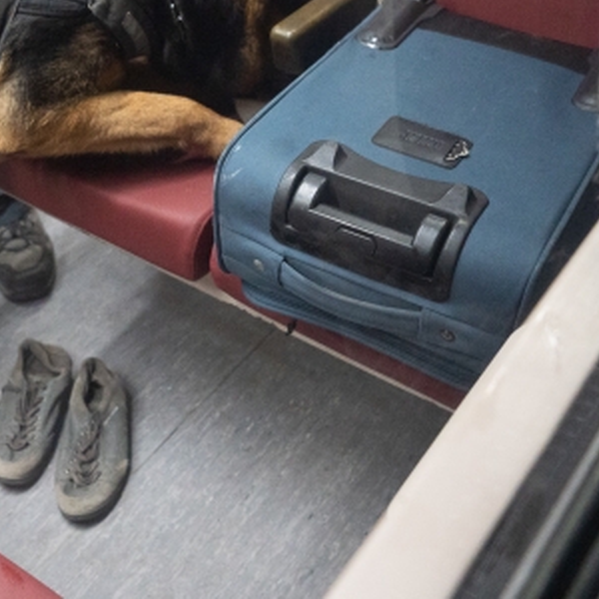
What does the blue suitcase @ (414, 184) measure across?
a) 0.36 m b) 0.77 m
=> a
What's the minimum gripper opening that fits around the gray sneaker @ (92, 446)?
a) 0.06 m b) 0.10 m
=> b
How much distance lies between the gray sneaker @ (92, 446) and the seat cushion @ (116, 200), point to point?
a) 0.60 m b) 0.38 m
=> b
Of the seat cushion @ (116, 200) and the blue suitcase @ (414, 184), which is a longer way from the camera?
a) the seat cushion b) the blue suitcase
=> a
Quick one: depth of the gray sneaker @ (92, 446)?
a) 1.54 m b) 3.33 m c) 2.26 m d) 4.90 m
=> a
